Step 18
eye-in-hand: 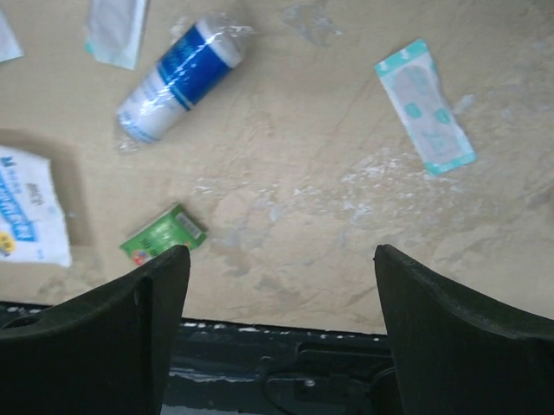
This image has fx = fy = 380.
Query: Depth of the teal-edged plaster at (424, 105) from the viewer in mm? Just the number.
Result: 238
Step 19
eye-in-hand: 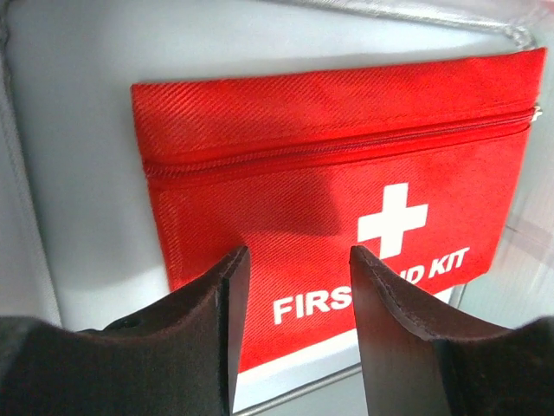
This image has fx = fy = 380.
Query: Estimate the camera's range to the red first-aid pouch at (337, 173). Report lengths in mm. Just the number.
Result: 147
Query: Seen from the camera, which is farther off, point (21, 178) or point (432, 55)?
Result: point (432, 55)
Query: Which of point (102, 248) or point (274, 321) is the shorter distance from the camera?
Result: point (102, 248)
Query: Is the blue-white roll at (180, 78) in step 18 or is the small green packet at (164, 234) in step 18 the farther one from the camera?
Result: small green packet
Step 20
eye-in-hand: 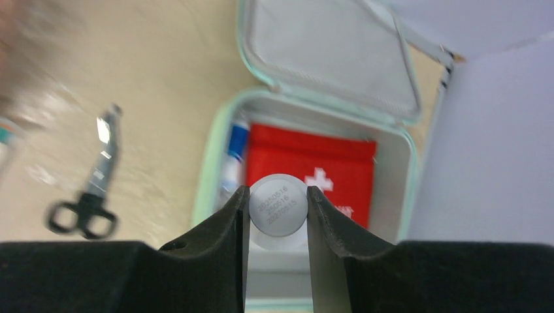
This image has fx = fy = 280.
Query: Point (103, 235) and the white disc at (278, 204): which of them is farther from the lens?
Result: point (103, 235)
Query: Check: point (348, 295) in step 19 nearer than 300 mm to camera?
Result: yes
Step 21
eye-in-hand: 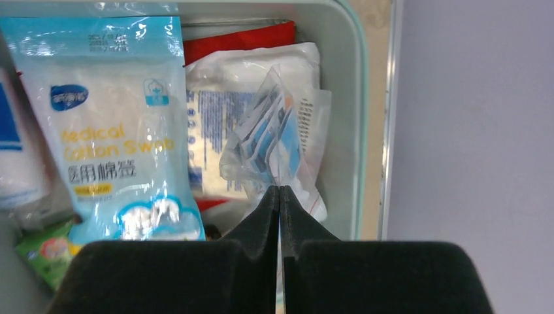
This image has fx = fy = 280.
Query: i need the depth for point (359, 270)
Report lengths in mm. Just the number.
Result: 32
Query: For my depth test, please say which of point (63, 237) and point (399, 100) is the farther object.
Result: point (399, 100)
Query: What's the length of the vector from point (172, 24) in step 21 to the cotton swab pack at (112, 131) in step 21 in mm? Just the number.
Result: 78
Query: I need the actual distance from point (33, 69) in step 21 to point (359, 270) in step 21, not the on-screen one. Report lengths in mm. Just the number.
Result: 211
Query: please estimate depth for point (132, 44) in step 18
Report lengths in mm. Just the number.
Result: 237
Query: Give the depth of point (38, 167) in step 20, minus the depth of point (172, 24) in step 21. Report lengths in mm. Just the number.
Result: 103
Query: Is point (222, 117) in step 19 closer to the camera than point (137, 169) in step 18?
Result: yes
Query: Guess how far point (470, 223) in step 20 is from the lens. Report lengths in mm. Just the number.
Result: 421
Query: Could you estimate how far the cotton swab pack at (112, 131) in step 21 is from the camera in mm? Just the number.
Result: 175
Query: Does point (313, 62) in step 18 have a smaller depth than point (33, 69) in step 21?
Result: no
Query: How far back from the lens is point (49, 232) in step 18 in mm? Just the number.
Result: 284
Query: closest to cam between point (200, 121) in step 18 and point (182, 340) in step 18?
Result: point (200, 121) in step 18
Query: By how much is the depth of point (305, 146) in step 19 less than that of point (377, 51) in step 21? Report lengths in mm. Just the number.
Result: 156
